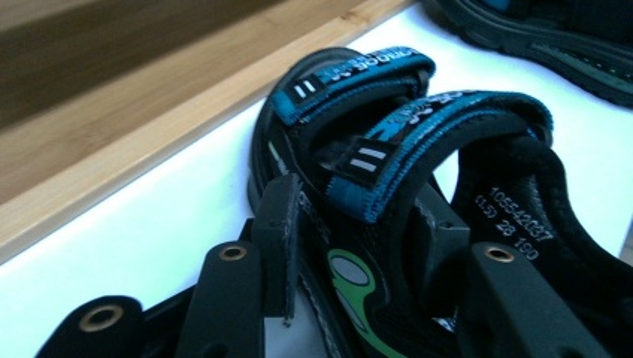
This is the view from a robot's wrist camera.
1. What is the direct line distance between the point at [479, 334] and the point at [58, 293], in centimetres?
15.4 cm
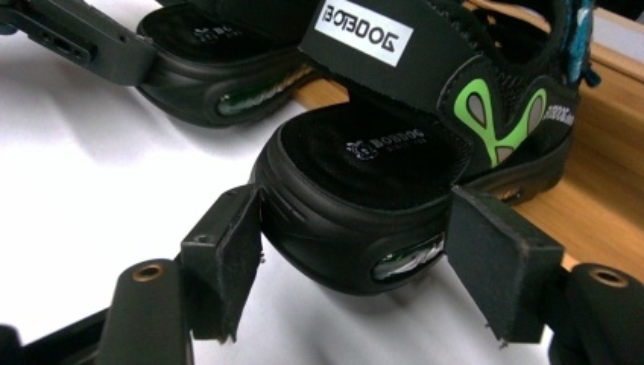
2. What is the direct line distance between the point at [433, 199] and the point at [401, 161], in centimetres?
1.5 cm
